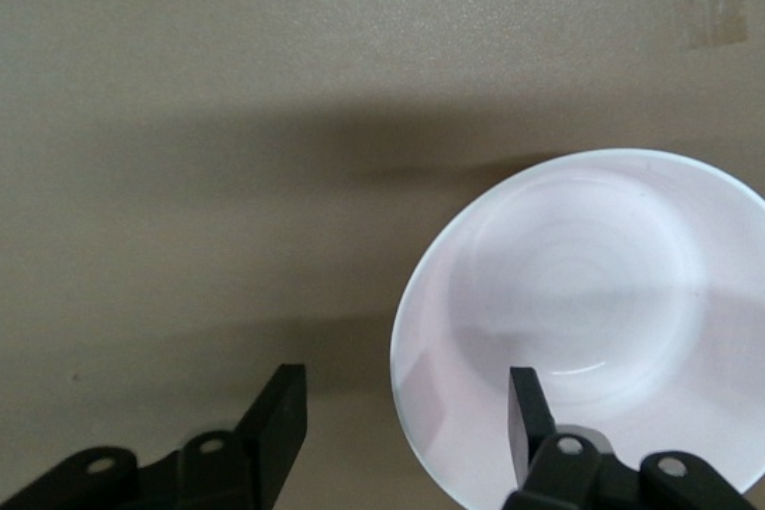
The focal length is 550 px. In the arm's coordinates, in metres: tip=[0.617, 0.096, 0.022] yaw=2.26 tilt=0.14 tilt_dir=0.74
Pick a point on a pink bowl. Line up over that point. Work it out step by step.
Pink bowl: pixel (620, 307)
Going straight down, the gripper lands at: (406, 391)
Offset right in the image: about 0.074 m
Offset up in the image: about 0.011 m
Image right, in the arm's axes = (cos(yaw), sin(yaw)) = (cos(2.26), sin(2.26)) = (-0.636, 0.772)
Image up, in the arm's axes = (-sin(yaw), cos(yaw)) = (-0.772, -0.636)
Move = offset right * image right + offset up * image up = 0.074 * (-0.636, 0.772) + 0.011 * (-0.772, -0.636) = (-0.056, 0.050) m
Target = tip + move = (0.617, 0.096) + (-0.056, 0.050) = (0.561, 0.146) m
Distance to move = sqrt((-0.056)^2 + 0.050^2) = 0.075 m
Lined up to begin with (within 0.02 m)? 0.075 >= 0.02, so no
